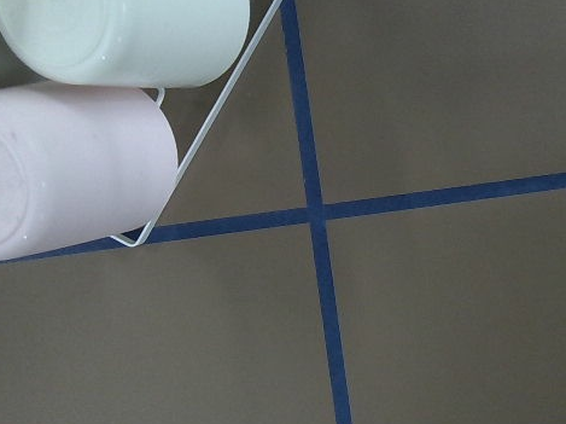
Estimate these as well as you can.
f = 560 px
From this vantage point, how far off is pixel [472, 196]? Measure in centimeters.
34.6 cm
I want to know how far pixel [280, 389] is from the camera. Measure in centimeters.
35.5 cm
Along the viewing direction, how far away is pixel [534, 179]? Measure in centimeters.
34.4 cm
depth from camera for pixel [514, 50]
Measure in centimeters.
34.1 cm
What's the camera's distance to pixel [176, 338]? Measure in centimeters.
35.6 cm
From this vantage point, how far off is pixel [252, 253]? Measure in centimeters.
35.2 cm
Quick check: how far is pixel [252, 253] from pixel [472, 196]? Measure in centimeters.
14.2 cm
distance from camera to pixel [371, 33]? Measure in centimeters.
34.4 cm
